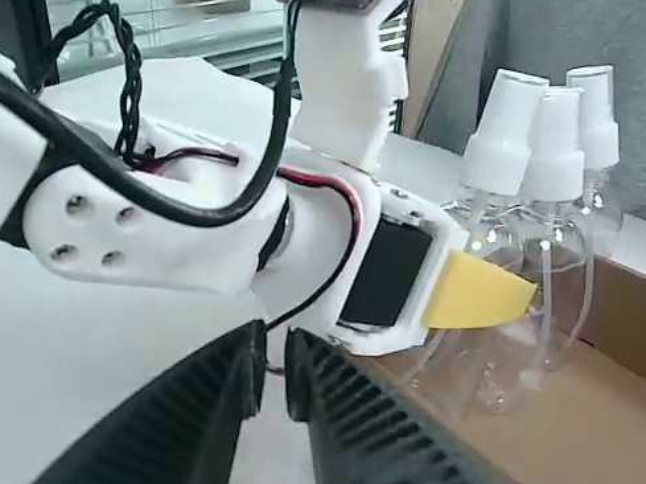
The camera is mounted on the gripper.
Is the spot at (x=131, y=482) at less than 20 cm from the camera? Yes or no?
yes
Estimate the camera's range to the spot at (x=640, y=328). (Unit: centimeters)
About 32.1 cm.
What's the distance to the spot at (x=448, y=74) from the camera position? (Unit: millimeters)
609 mm.
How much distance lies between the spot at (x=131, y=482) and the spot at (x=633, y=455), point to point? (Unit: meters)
Around 0.274 m, point to point.
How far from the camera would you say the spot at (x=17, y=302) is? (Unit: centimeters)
It's about 35.1 cm away.
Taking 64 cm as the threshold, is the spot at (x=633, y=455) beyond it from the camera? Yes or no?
no
